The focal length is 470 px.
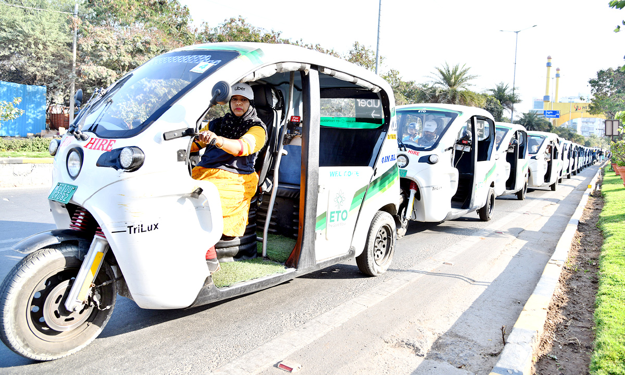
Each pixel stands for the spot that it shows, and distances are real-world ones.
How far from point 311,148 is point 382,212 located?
1.59 metres

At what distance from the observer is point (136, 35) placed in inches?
867

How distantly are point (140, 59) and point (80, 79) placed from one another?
335cm

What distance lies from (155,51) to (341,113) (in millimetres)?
19412

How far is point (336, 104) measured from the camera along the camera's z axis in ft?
18.3

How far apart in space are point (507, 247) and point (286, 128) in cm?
444

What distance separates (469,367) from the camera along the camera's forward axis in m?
3.29

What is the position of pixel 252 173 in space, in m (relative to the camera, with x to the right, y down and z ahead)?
(-0.52, -0.12, 4.09)

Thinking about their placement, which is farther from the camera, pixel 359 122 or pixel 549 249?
pixel 549 249

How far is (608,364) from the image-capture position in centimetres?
315

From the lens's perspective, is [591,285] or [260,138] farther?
[591,285]

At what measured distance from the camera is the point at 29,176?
435 inches

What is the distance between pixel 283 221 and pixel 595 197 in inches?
525

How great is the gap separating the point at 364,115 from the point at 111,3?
67.9 feet

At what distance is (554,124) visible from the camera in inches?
2830

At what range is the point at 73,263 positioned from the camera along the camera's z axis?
2.98 metres

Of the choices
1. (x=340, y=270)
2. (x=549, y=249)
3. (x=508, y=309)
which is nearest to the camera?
(x=508, y=309)

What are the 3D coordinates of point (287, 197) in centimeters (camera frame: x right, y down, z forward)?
(-25, 10, 479)

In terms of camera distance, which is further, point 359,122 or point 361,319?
point 359,122

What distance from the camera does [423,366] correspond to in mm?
3283

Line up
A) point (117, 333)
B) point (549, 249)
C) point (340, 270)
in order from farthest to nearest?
point (549, 249) > point (340, 270) > point (117, 333)

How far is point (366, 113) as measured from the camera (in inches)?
221

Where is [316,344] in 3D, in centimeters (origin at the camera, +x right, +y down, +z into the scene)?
(3, 118, 353)
